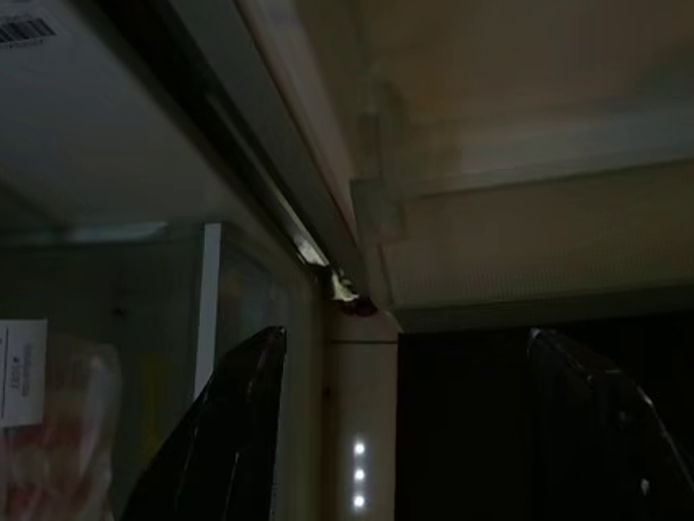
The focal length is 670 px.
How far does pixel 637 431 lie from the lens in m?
0.079

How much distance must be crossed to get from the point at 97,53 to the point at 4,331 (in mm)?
95

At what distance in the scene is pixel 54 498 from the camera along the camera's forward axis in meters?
0.249

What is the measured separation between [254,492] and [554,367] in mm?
47

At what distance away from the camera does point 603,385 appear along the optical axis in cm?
8.6

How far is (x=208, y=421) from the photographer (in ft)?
0.274

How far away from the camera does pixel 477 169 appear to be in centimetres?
35.6

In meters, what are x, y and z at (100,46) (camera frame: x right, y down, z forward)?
(-0.076, -0.066, 0.207)

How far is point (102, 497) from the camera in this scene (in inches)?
11.12

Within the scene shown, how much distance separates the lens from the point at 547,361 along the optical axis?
0.101m

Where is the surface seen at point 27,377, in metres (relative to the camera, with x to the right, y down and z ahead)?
(-0.108, 0.039, 0.227)

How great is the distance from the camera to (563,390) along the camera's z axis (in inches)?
3.71

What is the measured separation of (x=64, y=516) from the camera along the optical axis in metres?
0.256

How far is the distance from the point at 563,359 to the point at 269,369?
42 millimetres

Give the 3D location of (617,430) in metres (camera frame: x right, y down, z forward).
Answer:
(0.033, 0.020, 0.080)
